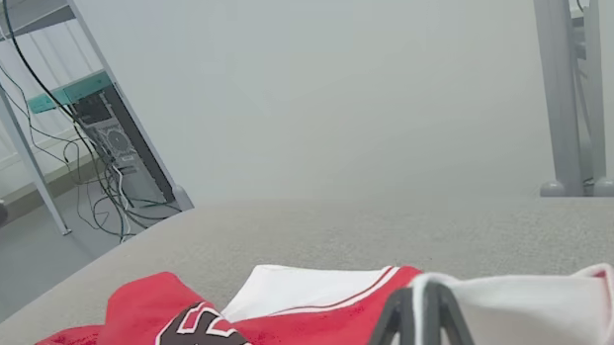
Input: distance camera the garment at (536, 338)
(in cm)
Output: approximately 11.4 centimetres
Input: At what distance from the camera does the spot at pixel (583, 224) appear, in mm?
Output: approximately 339 millimetres
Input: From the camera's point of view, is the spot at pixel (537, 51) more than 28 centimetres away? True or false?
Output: true
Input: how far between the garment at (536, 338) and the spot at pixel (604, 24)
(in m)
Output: approximately 0.575 metres
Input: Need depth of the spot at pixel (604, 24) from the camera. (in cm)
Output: approximately 55.6 centimetres
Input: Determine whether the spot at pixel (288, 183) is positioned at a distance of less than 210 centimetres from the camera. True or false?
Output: true
